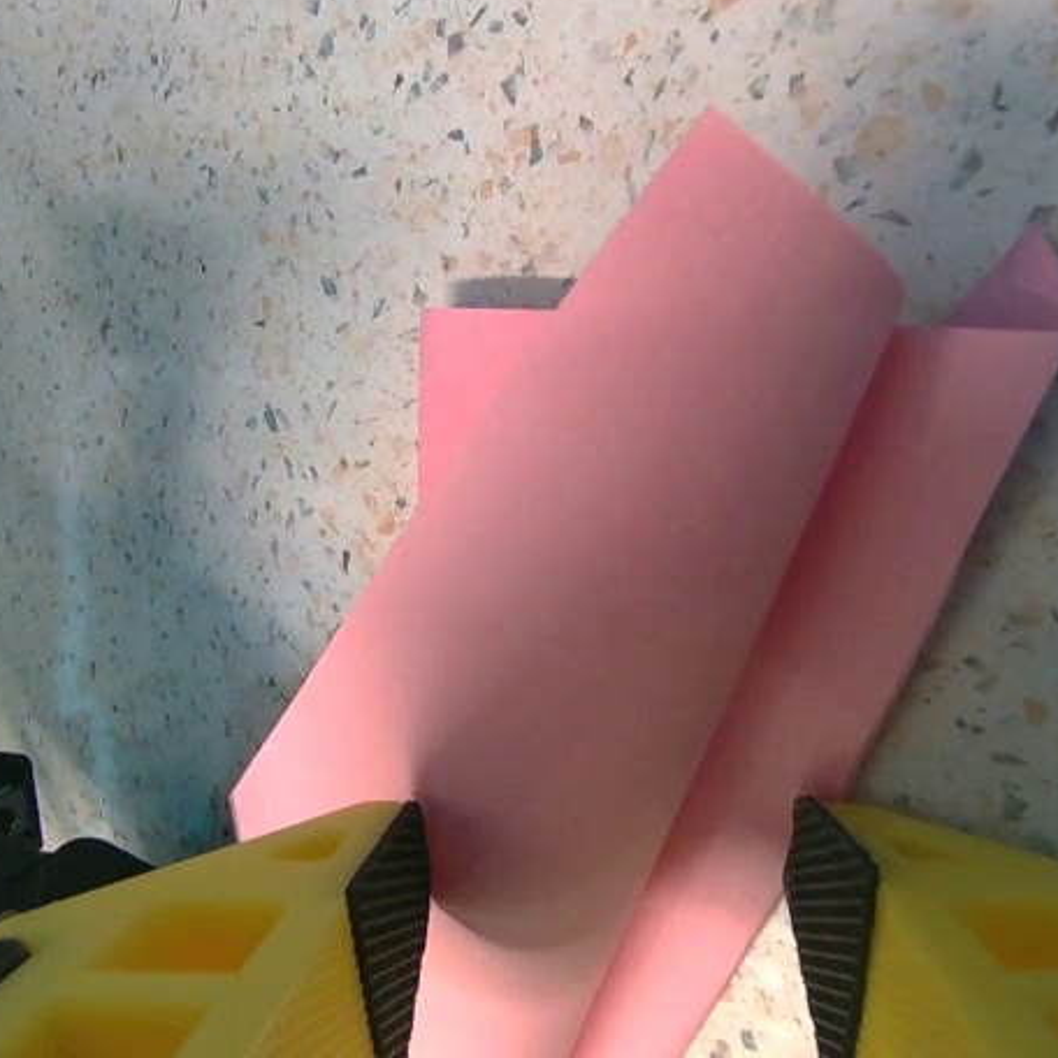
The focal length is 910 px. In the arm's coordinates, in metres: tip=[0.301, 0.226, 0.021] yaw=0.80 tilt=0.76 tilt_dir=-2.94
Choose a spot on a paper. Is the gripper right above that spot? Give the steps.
Paper: pixel (643, 595)
Where the gripper would land: (615, 846)
Offset right in the image ≈ 0.005 m
Offset up in the image ≈ 0.028 m
Image right, in the arm's axes = (cos(yaw), sin(yaw)) = (cos(0.80), sin(0.80)) = (0.697, 0.717)
Image up, in the arm's axes = (-sin(yaw), cos(yaw)) = (-0.717, 0.697)
Move = offset right × image right + offset up × image up = 0.005 × (0.697, 0.717) + 0.028 × (-0.717, 0.697) = (-0.017, 0.023) m
Goal = tip + move = (0.301, 0.226) + (-0.017, 0.023) = (0.284, 0.249) m
Length of the move = √((-0.017)² + 0.023²) = 0.029 m
Lined up (within 0.02 m)? 0.029 ≥ 0.02, so no
